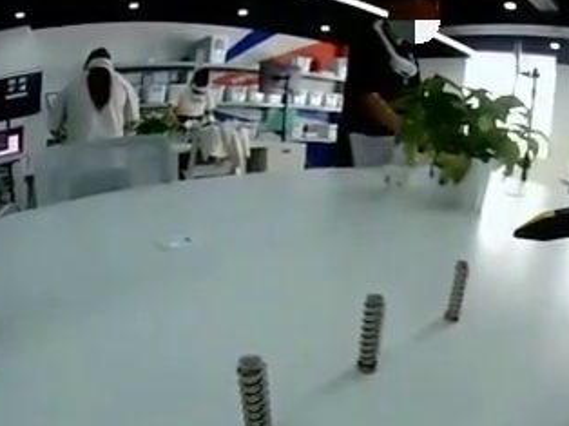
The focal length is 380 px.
Q1. Need to know the nearer one: the surface at (423, 314) or the surface at (124, 368).
A1. The surface at (124, 368)

Q2. How far off is the surface at (497, 49) from whoever took this picture?
A2. 160.7 inches

Q3. By how much does the camera's distance to the surface at (551, 254) exceed its distance to the surface at (82, 285)?
A3. 6.1 inches

Q4. With the surface at (520, 307) as zero, what's the depth of the surface at (189, 145)?
A4. 81.4 inches

Q5. Measure the straight-line distance from the surface at (551, 254) to the surface at (497, 49).
A5. 185.0 inches

